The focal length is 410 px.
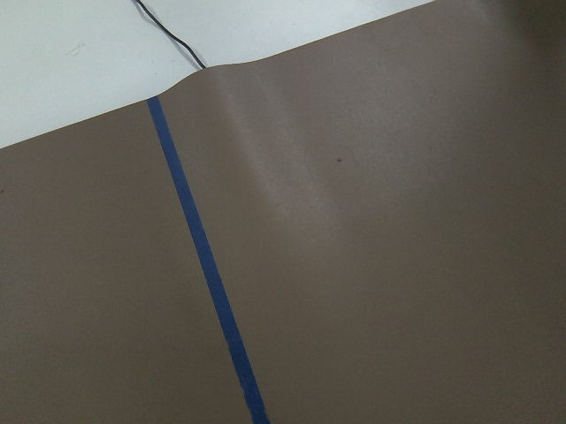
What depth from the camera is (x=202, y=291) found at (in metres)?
0.287

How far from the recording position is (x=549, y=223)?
29.4 centimetres

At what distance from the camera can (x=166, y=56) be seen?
0.496 m

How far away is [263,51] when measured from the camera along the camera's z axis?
493 mm

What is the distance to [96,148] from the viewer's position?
333 mm

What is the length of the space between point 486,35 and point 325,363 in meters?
0.308

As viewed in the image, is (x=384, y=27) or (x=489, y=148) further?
(x=384, y=27)

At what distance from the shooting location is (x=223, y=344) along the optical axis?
0.273 m

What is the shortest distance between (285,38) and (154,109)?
0.751 feet

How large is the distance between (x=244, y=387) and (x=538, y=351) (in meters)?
0.190

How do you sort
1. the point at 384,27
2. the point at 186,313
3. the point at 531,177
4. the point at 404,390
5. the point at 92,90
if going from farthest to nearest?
the point at 92,90
the point at 384,27
the point at 531,177
the point at 186,313
the point at 404,390

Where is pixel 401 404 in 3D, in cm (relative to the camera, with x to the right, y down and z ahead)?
(7.3, 11.8, 25.6)

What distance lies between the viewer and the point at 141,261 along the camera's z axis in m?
0.297

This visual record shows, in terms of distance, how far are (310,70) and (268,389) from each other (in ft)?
0.834

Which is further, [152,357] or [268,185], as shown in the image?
[268,185]

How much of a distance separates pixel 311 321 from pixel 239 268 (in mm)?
63

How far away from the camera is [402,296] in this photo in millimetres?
280

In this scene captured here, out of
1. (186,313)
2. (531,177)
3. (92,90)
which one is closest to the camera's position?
(186,313)

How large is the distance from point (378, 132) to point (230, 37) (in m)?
0.272

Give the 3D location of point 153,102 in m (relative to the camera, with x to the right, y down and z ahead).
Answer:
(-0.109, -0.095, 0.346)

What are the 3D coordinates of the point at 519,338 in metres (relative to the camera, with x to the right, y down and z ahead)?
(0.153, 0.081, 0.266)

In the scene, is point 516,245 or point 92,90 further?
point 92,90

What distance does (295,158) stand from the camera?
1.057 feet
